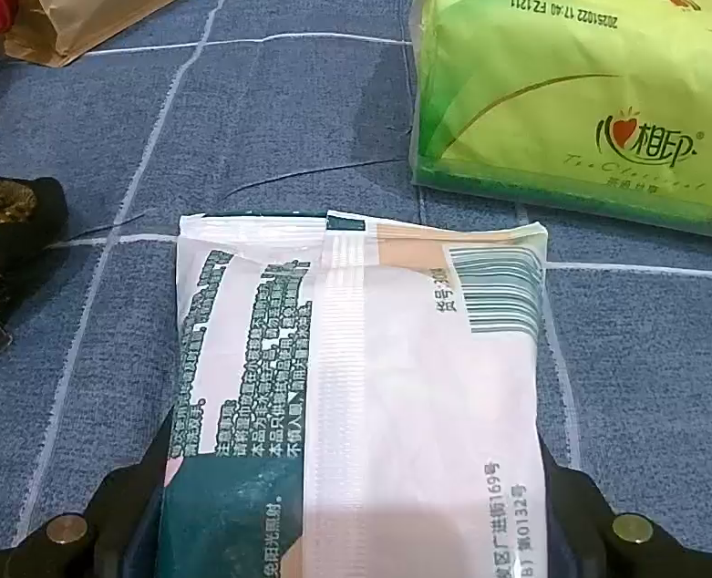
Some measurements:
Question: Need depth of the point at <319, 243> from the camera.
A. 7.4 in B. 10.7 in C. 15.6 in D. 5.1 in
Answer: D

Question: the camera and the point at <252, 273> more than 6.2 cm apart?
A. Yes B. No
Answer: A

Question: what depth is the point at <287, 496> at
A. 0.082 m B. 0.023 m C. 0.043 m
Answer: A

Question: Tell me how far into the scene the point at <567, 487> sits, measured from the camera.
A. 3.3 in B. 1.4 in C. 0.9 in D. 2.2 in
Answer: A

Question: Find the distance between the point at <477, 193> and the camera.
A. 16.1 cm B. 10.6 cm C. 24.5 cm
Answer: A

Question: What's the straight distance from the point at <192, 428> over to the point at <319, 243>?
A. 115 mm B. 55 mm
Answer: B

